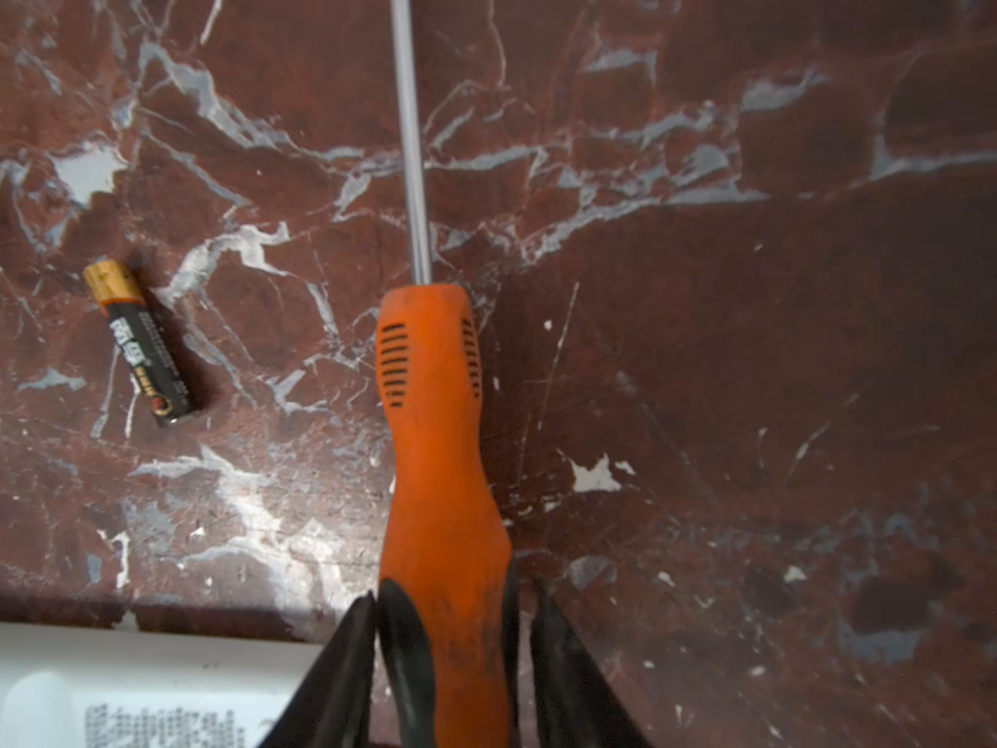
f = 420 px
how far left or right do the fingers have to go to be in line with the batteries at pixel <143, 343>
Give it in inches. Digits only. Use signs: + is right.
-3
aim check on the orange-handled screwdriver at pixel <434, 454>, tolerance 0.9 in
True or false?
False.
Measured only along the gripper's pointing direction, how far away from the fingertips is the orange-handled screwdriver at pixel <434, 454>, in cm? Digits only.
1
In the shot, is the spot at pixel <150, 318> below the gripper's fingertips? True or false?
False.
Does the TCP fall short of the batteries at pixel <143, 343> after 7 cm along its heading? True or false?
False.
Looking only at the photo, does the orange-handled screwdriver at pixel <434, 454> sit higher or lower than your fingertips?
Higher.
